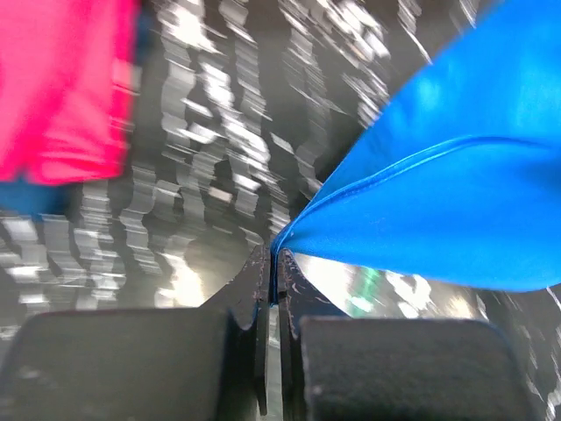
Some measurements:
Seen from the camera, pixel column 435, row 358 lies at a depth of 3.2 centimetres.
In camera coordinates, pixel column 368, row 239 has a depth of 20.3 centimetres.
The estimated depth of pixel column 414, row 48 from the camera is 26.7 centimetres.
The z-distance from the camera to pixel column 54, row 240 is 24.4 centimetres.
From where the picture was taken, pixel column 251, row 27 is about 26.5 centimetres away.
From where the picture was taken, pixel column 138, row 267 is about 24.4 centimetres away.
Pixel column 211, row 117 sits 25.7 centimetres from the camera.
Measured in 3D, the distance from pixel column 54, row 240 to pixel column 414, row 48 is 30.8 centimetres.
